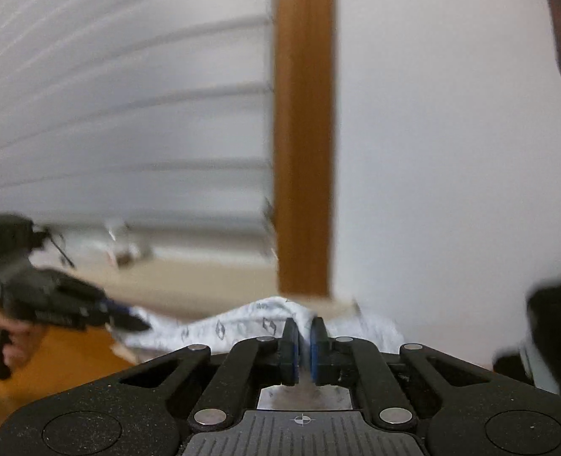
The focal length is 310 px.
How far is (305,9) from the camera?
0.345 metres

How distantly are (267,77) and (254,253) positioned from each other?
11.92 inches

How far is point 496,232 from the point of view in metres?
0.365

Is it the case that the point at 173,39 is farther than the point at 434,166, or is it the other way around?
the point at 173,39

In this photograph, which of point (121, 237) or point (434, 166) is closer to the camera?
point (434, 166)

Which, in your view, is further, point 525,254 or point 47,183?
point 47,183

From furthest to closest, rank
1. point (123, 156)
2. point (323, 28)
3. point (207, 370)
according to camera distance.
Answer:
1. point (123, 156)
2. point (323, 28)
3. point (207, 370)

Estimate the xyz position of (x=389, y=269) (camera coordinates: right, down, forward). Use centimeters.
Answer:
(15.1, 5.7, 41.6)

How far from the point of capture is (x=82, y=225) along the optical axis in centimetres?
62.6

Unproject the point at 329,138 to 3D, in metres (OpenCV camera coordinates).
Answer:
(0.061, -0.114, 0.387)

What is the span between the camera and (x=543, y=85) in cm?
29.4

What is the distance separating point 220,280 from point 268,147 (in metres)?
0.220

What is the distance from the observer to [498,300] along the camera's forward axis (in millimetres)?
382

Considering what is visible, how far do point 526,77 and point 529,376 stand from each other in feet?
1.378

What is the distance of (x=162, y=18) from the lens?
459mm

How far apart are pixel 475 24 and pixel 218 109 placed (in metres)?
0.418

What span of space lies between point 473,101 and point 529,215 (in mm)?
180

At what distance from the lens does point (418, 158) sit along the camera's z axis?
376 mm

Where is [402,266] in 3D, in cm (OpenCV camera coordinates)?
(16.9, 5.2, 41.1)

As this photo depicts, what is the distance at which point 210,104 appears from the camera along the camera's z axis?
48.8 cm

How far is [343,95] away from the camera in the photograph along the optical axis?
0.379 m

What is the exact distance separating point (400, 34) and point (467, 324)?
430mm

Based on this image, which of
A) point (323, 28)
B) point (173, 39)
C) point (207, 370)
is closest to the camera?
point (207, 370)
